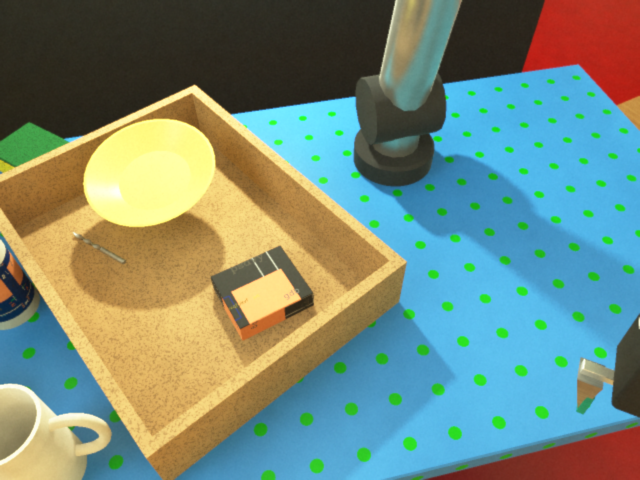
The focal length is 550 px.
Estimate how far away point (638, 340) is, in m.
0.346
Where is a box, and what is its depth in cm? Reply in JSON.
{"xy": [262, 292], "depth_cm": 59.4}
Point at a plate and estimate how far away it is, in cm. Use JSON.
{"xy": [149, 172], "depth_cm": 66.3}
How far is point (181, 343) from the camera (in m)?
0.584
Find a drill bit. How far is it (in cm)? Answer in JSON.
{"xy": [101, 249], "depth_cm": 65.7}
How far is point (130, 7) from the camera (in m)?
0.834
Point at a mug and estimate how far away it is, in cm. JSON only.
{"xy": [46, 439], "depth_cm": 43.5}
